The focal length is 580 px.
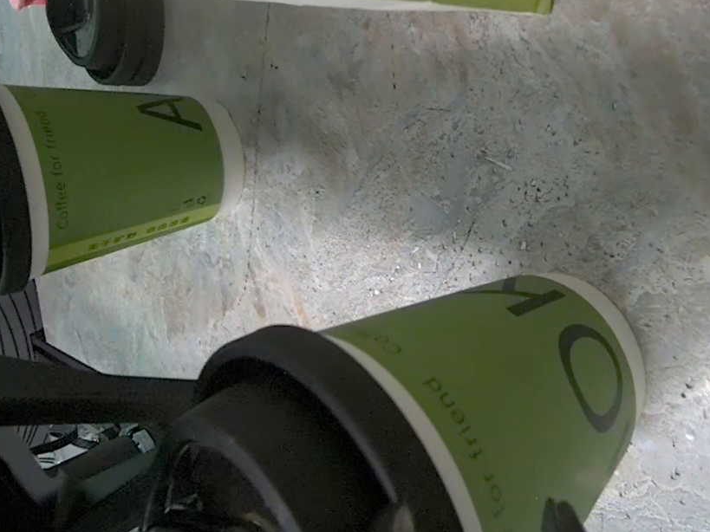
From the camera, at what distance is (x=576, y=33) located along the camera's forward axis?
0.543 ft

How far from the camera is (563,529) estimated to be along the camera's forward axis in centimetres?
8.5

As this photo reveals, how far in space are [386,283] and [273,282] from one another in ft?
0.299

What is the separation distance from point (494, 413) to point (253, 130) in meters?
0.231

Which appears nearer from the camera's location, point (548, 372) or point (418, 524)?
point (418, 524)

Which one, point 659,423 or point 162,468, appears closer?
point 162,468

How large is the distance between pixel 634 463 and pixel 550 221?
7.9cm

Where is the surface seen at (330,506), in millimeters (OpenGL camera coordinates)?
(-3, -37, -105)

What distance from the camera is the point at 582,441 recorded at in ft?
0.459

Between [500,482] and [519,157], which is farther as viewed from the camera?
[519,157]

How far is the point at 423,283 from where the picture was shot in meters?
0.245

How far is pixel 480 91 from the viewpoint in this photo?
19.9cm

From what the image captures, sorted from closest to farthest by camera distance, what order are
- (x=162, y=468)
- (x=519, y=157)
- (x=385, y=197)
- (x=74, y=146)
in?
(x=162, y=468) < (x=519, y=157) < (x=385, y=197) < (x=74, y=146)

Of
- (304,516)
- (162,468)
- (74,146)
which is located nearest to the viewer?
(304,516)

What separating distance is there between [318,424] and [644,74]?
12.4 cm

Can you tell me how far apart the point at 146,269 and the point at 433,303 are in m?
0.350

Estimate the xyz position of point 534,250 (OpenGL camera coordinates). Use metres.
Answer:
(0.064, 0.005, -0.197)

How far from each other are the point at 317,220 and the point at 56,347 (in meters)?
0.487

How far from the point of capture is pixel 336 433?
0.369ft

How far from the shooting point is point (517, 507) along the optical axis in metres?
0.118

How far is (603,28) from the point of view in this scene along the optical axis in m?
0.158

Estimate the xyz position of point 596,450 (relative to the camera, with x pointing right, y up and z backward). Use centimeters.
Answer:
(6.2, -4.4, -14.5)

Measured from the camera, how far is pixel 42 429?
195 mm
